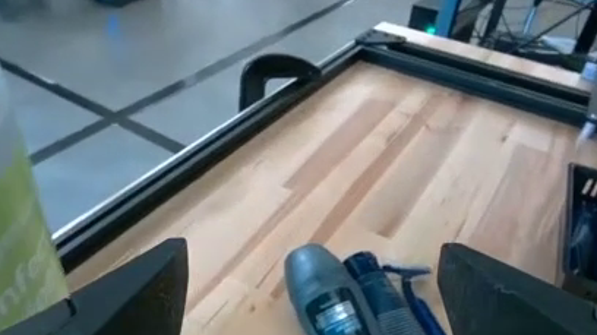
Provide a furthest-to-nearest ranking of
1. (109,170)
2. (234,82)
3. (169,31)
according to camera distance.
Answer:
(169,31) > (234,82) > (109,170)

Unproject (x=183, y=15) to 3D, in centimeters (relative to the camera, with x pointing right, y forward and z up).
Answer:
(-82.3, 338.5, 108.5)

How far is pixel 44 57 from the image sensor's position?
8.700ft

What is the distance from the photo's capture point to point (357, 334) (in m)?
0.290

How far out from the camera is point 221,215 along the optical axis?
1.353 feet

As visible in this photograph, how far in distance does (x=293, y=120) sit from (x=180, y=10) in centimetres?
321.7

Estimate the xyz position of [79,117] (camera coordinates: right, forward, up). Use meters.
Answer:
(-1.015, 2.149, 0.231)

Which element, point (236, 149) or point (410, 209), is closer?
point (410, 209)

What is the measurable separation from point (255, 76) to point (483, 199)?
302mm

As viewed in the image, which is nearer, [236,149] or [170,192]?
[170,192]

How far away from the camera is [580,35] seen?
8.618 feet

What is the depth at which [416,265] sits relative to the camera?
38.0 cm

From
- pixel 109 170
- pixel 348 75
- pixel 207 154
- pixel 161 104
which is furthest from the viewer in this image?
pixel 161 104

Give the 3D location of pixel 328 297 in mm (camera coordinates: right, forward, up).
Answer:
(19, 301, -83)

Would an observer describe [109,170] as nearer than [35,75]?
Yes

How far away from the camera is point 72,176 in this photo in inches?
70.10

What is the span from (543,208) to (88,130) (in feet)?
6.521

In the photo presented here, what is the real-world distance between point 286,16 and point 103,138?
1.901m

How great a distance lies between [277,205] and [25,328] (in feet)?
1.209

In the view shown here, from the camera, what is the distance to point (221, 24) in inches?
130.09

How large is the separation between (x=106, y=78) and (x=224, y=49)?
0.772 meters

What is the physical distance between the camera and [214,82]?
8.413 ft

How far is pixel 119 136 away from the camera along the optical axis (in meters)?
2.048
